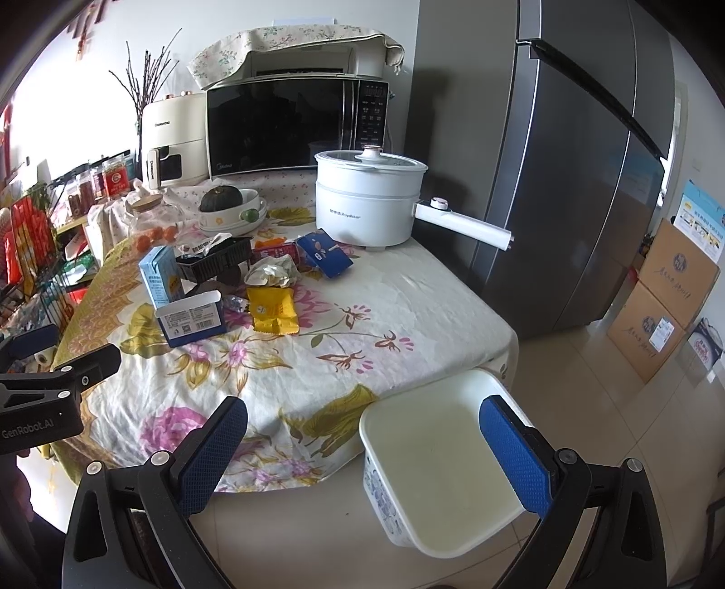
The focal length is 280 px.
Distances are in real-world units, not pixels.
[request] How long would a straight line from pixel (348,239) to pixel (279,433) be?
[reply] 38.2 cm.
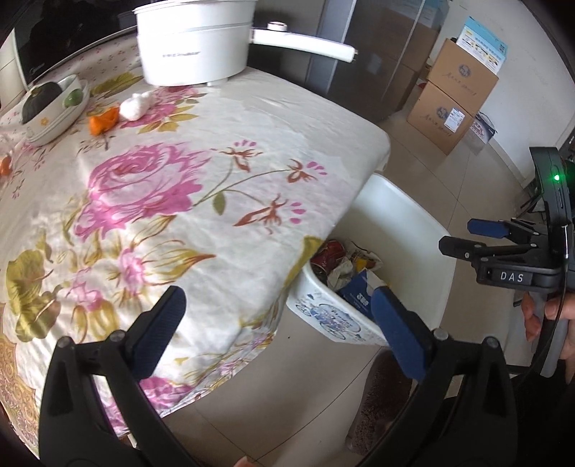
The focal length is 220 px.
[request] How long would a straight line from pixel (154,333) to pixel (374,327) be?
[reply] 22.2 cm.
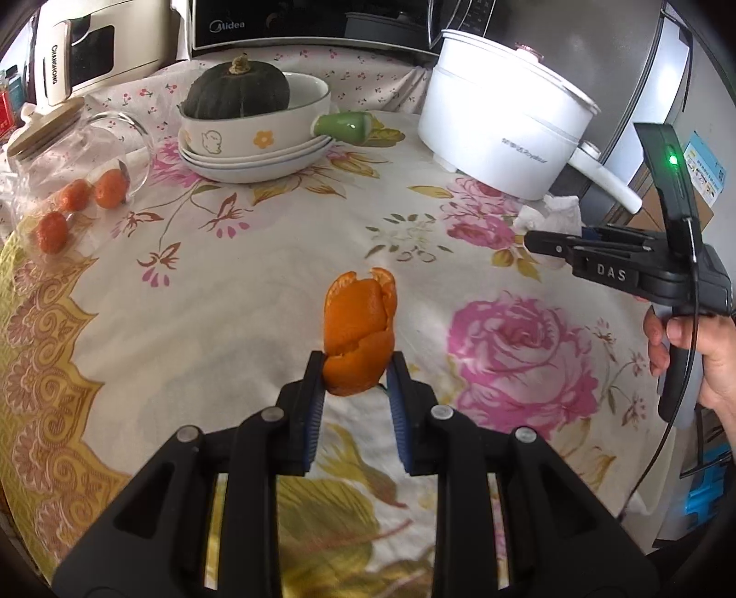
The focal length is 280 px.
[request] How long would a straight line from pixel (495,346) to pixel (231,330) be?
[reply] 17.5 cm.
